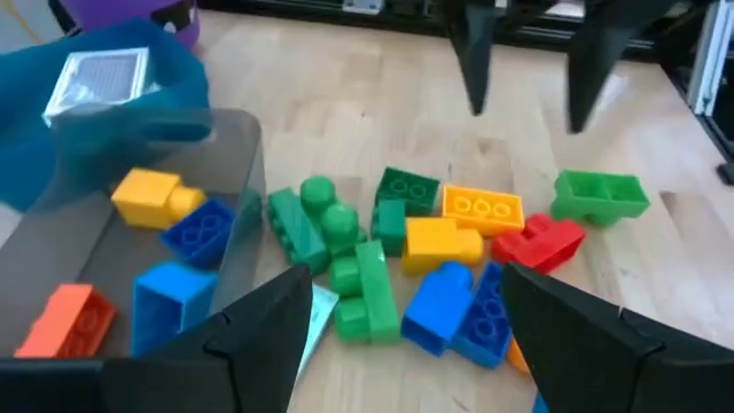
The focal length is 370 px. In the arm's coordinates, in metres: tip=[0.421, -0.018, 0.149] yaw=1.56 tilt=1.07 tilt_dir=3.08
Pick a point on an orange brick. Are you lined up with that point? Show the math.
Orange brick: pixel (69, 318)
Where the gripper would land if it went straight down: (367, 408)
Gap right in the image ≈ -0.174 m
Gap up in the image ≈ 0.035 m
Image right, in the arm's axes = (cos(yaw), sin(yaw)) = (cos(1.56), sin(1.56)) = (0.011, 1.000)
Image up, in the arm's axes = (-sin(yaw), cos(yaw)) = (-1.000, 0.011)
Move = gap right × image right + gap up × image up = -0.174 × (0.011, 1.000) + 0.035 × (-1.000, 0.011) = (-0.037, -0.174) m
Target = tip + move = (0.421, -0.018) + (-0.037, -0.174) = (0.384, -0.192) m
Length of the move = √((-0.037)² + (-0.174)²) = 0.178 m
Lined up (within 0.02 m)? 0.178 ≥ 0.02, so no
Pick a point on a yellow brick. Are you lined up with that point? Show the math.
Yellow brick: pixel (155, 195)
Where the gripper would land if it went straight down: (367, 408)
Gap right in the image ≈ -0.159 m
Gap up in the image ≈ 0.130 m
Image right, in the arm's axes = (cos(yaw), sin(yaw)) = (cos(1.56), sin(1.56)) = (0.011, 1.000)
Image up, in the arm's axes = (-sin(yaw), cos(yaw)) = (-1.000, 0.011)
Move = gap right × image right + gap up × image up = -0.159 × (0.011, 1.000) + 0.130 × (-1.000, 0.011) = (-0.132, -0.158) m
Target = tip + move = (0.421, -0.018) + (-0.132, -0.158) = (0.289, -0.176) m
Length of the move = √((-0.132)² + (-0.158)²) = 0.206 m
Lined up (within 0.02 m)? 0.206 ≥ 0.02, so no
